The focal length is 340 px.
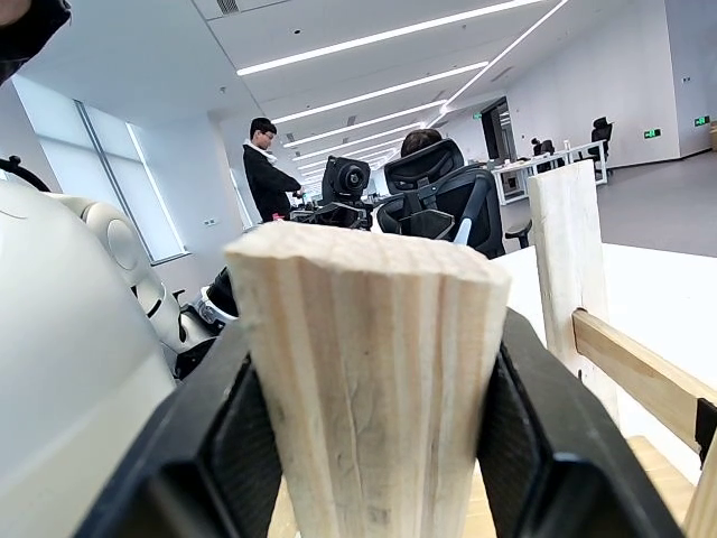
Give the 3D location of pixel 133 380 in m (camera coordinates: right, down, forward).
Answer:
(-0.155, 0.062, 0.223)

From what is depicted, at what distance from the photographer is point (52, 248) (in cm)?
20.8

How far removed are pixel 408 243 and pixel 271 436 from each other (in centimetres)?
4.7

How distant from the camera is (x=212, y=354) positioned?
0.210 feet

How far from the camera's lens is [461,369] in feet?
0.207

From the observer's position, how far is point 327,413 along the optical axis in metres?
0.066

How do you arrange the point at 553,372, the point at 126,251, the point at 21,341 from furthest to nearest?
the point at 126,251
the point at 21,341
the point at 553,372

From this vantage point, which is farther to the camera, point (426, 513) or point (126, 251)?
point (126, 251)

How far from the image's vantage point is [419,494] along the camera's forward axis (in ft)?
0.237

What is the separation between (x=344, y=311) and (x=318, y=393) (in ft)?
0.059

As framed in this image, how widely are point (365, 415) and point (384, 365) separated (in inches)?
0.46

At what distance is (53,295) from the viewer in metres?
0.193

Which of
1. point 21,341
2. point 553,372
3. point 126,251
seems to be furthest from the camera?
point 126,251

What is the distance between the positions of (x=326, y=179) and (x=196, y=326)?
215mm

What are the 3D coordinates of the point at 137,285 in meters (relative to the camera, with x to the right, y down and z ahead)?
(-0.221, 0.000, 0.322)

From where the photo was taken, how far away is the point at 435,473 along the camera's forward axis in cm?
7.1

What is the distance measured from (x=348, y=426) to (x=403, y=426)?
0.036 feet

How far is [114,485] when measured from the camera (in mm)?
46

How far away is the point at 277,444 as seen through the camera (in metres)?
0.069

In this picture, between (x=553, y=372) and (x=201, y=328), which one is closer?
(x=553, y=372)

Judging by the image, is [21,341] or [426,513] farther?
[21,341]

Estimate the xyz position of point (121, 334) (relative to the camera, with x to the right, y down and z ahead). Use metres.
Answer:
(-0.165, 0.033, 0.224)

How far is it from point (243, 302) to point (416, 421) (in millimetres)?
40
